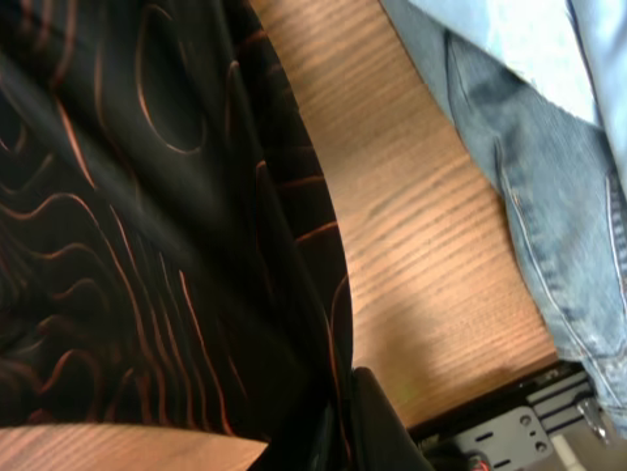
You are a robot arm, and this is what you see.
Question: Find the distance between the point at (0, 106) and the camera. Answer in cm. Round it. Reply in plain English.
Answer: Approximately 25 centimeters.

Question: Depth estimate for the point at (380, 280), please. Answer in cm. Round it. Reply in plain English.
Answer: It's 31 centimeters away.

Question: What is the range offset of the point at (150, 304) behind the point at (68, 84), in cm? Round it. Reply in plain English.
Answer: Roughly 4 centimeters.

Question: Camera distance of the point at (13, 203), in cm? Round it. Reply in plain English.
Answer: Close to 27 centimeters.

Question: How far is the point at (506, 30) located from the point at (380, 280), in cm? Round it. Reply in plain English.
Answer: Approximately 18 centimeters.

